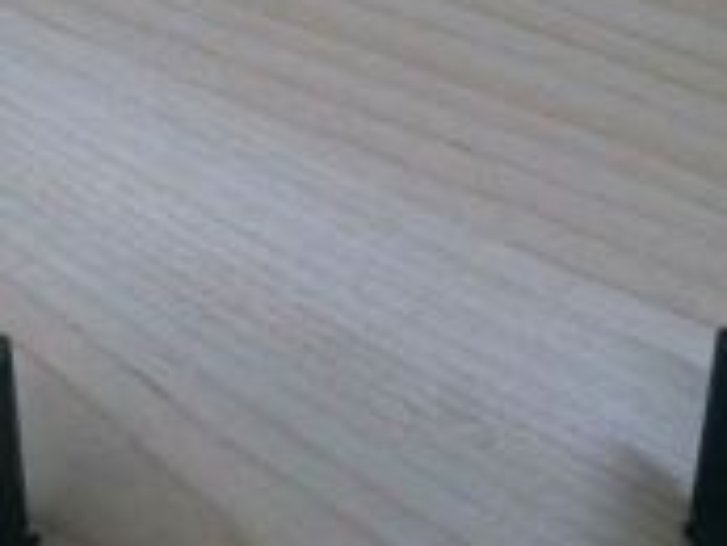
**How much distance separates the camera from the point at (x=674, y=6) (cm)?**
15.2 centimetres

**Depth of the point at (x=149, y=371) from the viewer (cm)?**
11.0 centimetres

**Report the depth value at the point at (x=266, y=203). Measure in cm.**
12.5 centimetres

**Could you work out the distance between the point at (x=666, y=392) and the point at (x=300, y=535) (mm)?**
48 millimetres

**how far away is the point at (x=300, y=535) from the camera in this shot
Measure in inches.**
4.0 inches

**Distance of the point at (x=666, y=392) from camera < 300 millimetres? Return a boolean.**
true

